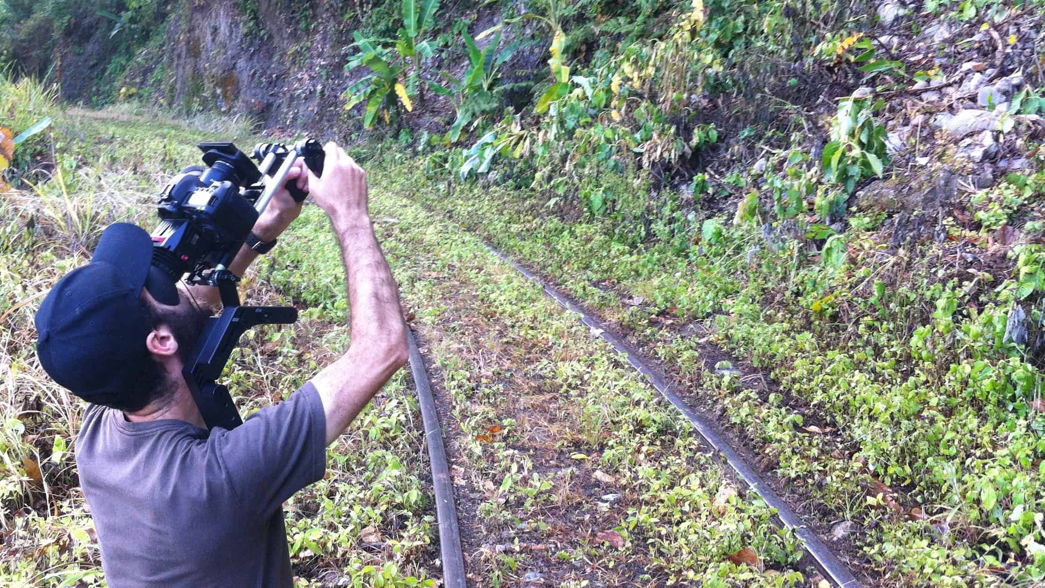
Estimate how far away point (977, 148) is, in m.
5.168
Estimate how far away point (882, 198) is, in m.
5.574
